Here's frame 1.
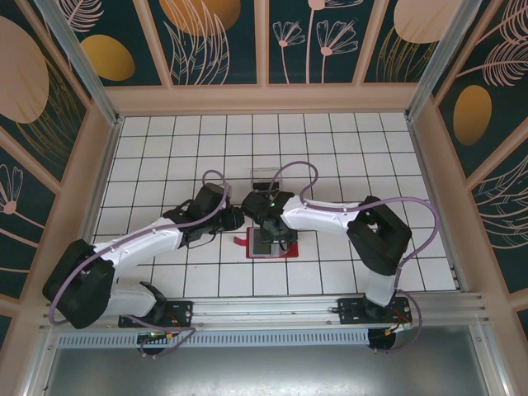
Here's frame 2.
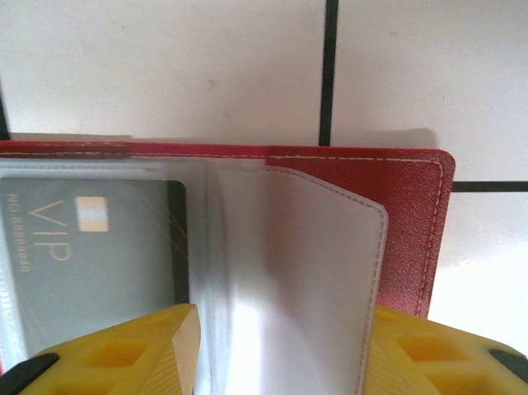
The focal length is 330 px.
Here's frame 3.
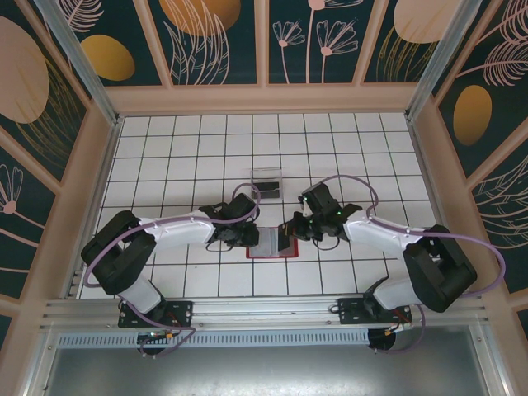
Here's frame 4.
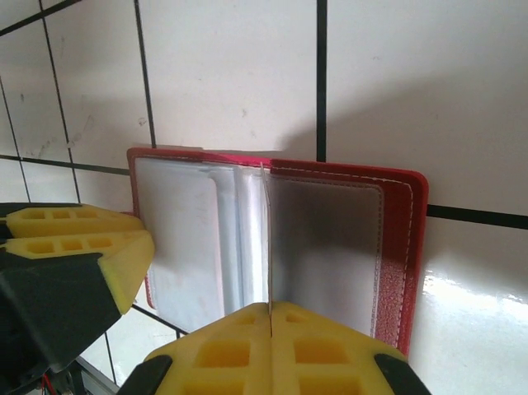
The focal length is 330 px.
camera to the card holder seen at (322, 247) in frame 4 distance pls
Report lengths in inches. 4.8 in.
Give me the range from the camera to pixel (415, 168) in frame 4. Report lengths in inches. 4.1 in.
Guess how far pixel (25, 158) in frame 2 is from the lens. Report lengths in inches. 3.8 in.
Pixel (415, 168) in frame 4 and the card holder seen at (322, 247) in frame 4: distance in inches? 1.7 in.
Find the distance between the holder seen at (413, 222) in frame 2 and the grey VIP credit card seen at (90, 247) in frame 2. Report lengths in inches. 4.1 in.
